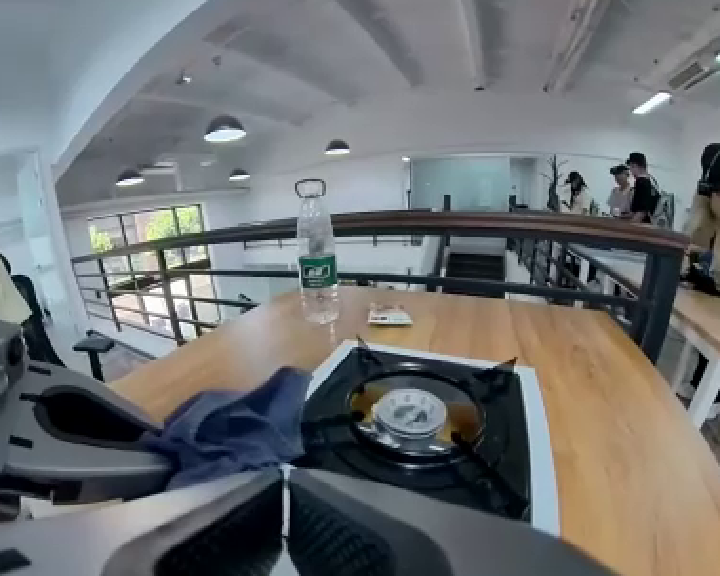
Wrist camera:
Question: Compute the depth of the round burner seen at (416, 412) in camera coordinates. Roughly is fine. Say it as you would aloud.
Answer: one foot

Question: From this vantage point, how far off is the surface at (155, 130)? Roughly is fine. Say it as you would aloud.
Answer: thirteen feet

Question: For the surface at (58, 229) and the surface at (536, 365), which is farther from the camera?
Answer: the surface at (58, 229)

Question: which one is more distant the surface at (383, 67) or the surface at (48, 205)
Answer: the surface at (383, 67)

